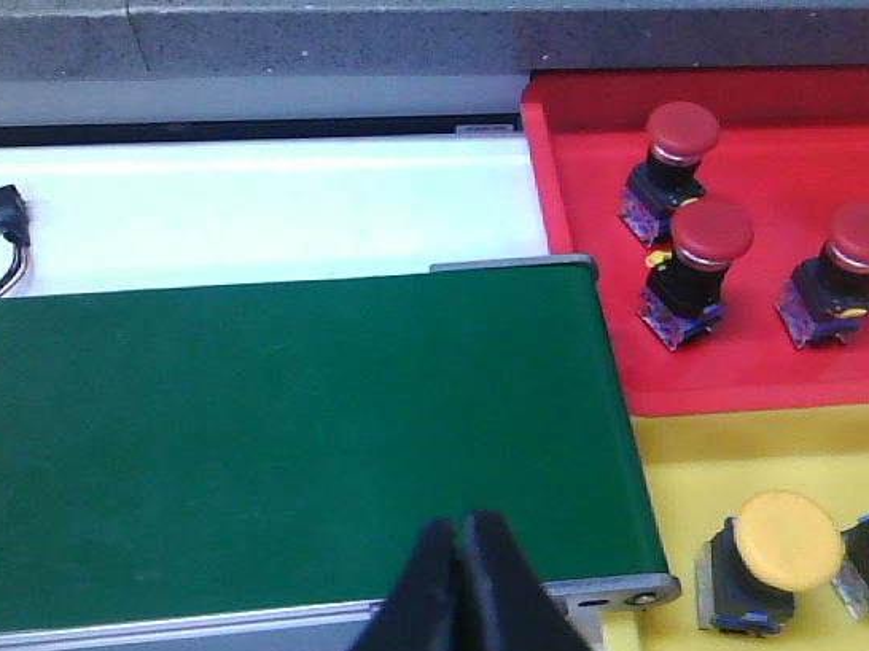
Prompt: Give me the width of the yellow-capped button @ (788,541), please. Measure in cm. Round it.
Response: About 4 centimeters

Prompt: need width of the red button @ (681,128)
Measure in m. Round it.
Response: About 0.04 meters

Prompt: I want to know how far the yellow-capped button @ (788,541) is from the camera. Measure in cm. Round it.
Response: About 28 centimeters

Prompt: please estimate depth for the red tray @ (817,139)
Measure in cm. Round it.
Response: About 52 centimeters

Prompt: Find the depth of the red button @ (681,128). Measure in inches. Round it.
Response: About 16 inches

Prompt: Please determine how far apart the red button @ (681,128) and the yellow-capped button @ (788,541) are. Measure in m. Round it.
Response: About 0.22 meters

